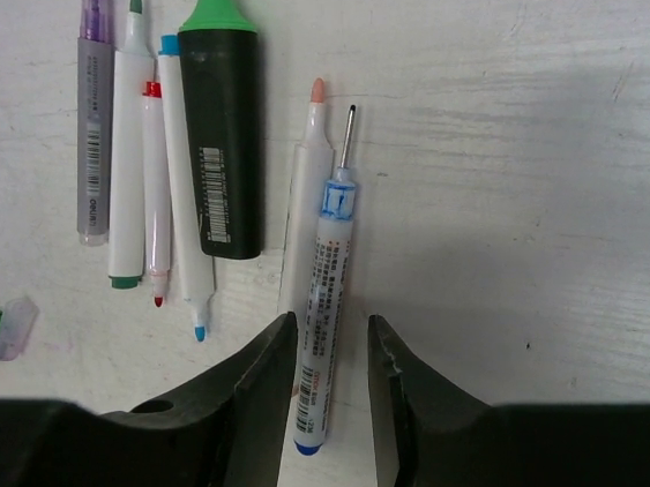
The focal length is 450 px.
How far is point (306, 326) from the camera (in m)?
0.156
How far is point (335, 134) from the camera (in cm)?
14.5
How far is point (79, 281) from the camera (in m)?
0.213
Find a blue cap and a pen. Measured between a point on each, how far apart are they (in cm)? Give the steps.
Blue cap: at (171, 49), depth ≈ 14.8 cm
Pen: at (318, 343), depth ≈ 15.5 cm
Gap in the image plane ≈ 10.9 cm
Depth gap = 15.5 - 14.8 = 0.7 cm
Total distance = √(gap in the image plane² + depth gap²) = √(10.9² + 0.7²) = 10.9 cm
